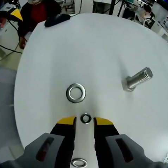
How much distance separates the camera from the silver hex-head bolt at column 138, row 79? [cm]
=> It's 9.6 centimeters away.
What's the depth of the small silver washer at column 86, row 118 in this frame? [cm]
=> Looks like 12.2 centimeters.
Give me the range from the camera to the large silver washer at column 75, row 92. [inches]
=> Depth: 5.3 inches.
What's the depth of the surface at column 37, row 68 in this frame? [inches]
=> About 5.9 inches from the camera.
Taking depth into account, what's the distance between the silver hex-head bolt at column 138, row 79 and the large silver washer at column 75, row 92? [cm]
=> Roughly 11.1 centimeters.
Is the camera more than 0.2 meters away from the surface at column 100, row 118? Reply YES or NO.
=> NO
